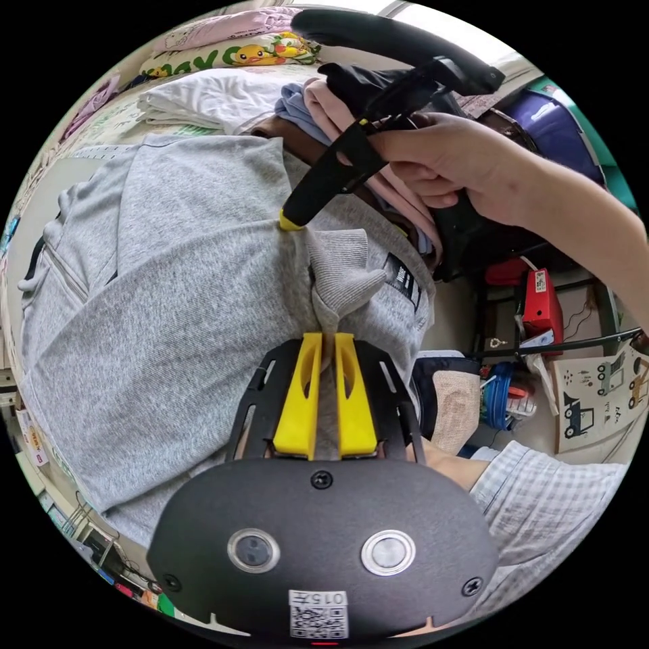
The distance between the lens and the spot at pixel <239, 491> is 4.0 cm.
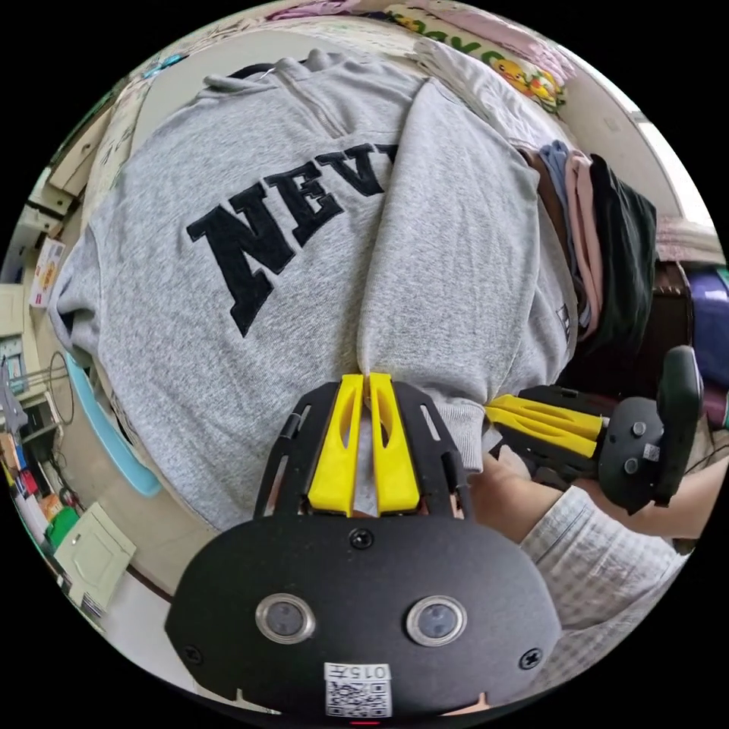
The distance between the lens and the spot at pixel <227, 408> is 13.1 cm.
